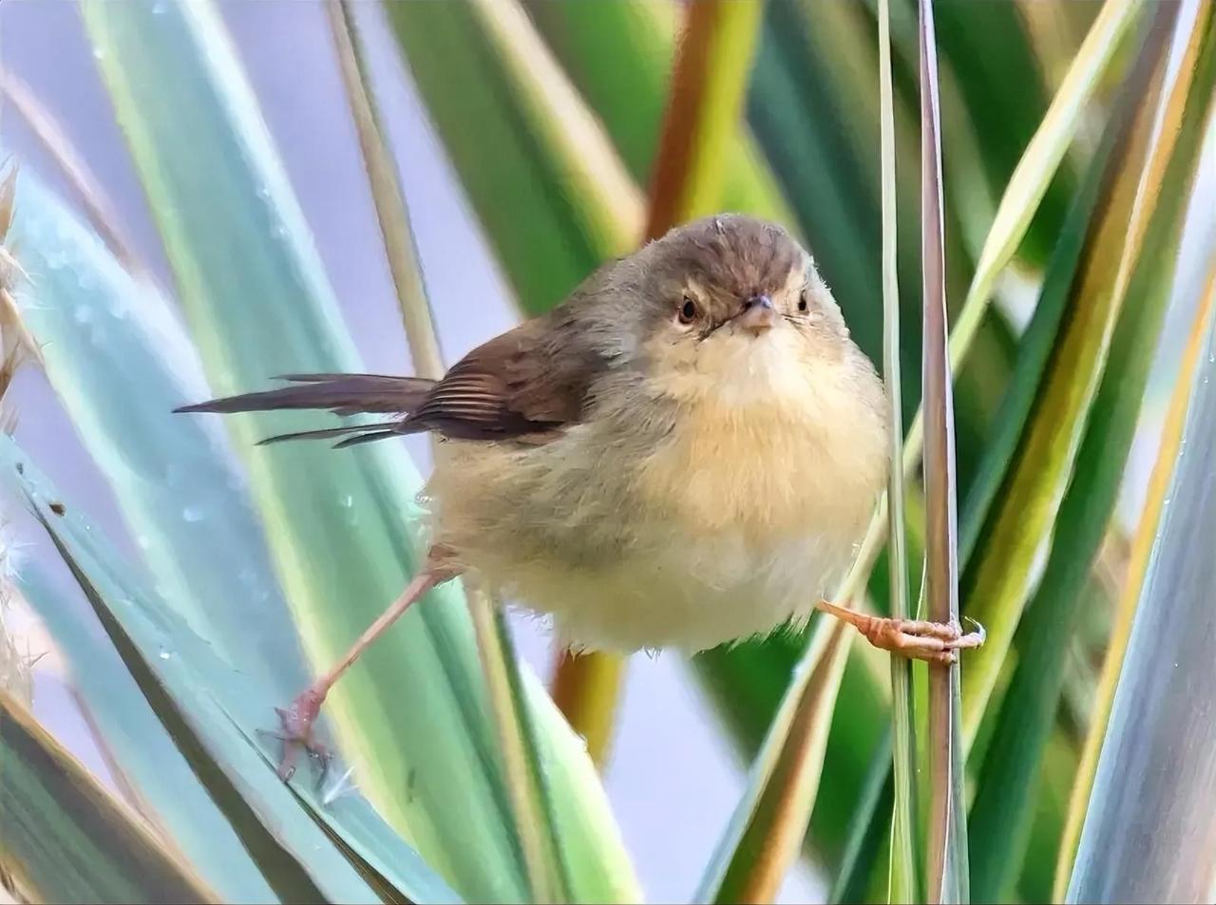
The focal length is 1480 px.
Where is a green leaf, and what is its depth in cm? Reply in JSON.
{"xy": [430, 362], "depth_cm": 18.0}
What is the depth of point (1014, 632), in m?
0.157
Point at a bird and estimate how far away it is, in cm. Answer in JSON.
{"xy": [645, 457], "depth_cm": 14.4}
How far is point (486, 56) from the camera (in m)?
0.174
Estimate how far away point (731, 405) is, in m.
0.142
